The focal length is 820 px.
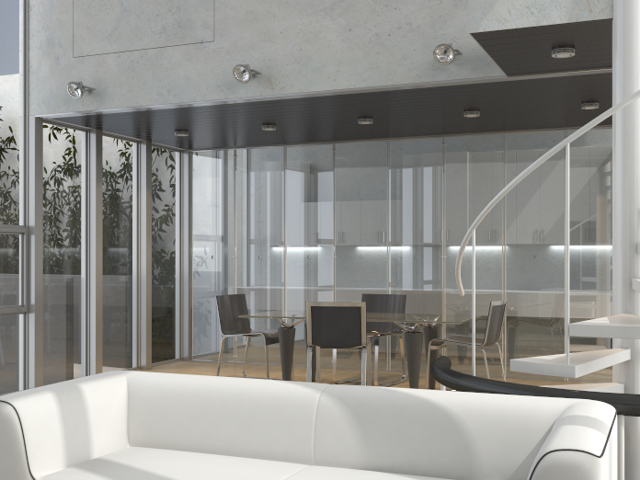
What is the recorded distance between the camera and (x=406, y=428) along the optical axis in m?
3.54

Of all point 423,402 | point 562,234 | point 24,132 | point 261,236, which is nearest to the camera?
point 423,402

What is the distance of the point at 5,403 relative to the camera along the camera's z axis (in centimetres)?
354

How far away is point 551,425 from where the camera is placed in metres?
3.33

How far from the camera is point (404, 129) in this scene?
8749mm

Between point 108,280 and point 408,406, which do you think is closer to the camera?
point 408,406

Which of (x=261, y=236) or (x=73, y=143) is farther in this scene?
(x=261, y=236)

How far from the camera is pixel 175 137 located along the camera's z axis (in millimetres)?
9392

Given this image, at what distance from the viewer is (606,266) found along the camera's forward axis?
8.48 meters

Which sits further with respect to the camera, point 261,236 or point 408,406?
point 261,236

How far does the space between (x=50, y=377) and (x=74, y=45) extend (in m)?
3.29

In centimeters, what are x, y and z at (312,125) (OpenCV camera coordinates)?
(-8, -119, 853)

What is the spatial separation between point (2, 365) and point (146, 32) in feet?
11.1

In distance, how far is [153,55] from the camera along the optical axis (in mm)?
7452

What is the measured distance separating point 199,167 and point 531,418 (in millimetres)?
7698

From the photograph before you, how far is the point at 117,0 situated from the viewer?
25.0 feet

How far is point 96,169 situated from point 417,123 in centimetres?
345

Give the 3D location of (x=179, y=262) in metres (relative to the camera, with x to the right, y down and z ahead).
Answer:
(-1.80, 0.29, 10.48)

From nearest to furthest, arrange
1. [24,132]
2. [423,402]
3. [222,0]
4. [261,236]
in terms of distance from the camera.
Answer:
[423,402]
[222,0]
[24,132]
[261,236]

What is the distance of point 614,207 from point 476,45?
7.00 feet

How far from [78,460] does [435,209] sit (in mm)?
6106

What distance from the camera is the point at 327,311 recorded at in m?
7.30

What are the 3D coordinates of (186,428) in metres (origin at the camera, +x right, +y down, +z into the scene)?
(-0.65, 0.92, 3.96)
